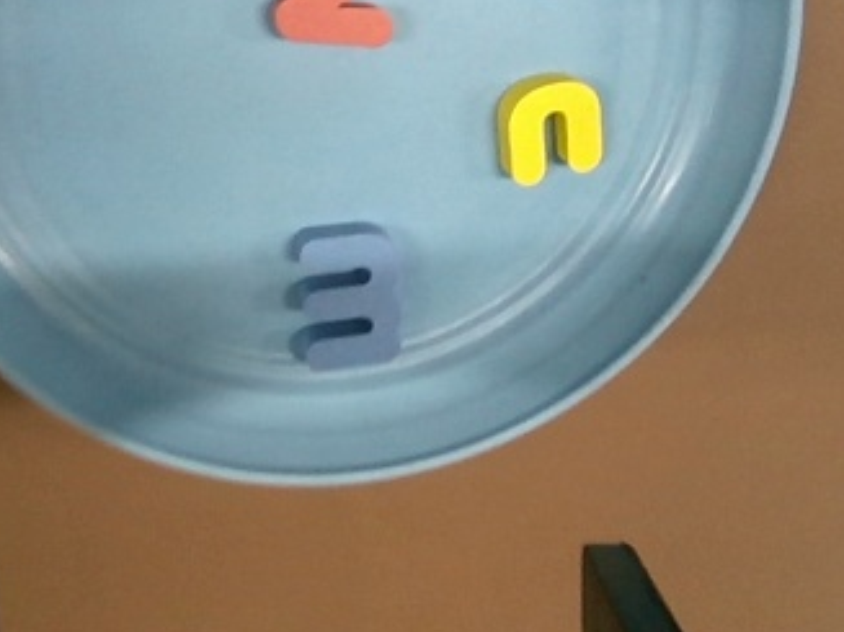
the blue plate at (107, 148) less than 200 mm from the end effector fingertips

yes

